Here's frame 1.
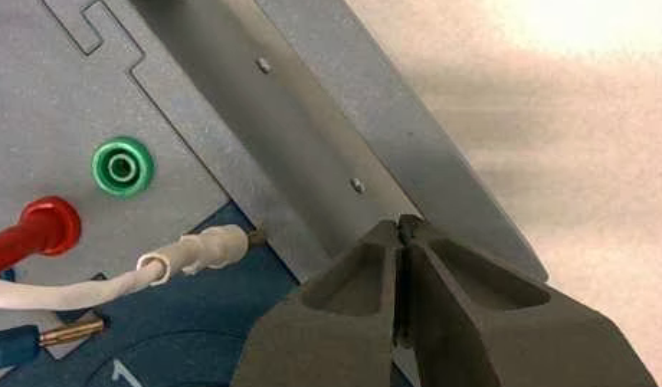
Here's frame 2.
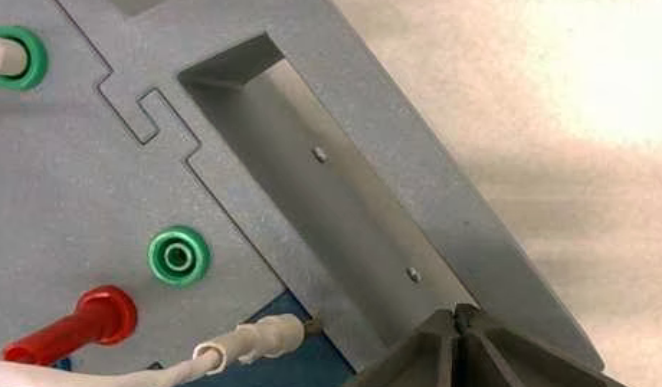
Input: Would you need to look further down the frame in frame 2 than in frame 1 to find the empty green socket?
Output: yes
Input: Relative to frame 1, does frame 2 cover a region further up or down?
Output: up
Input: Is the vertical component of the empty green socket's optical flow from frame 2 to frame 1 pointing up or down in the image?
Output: up
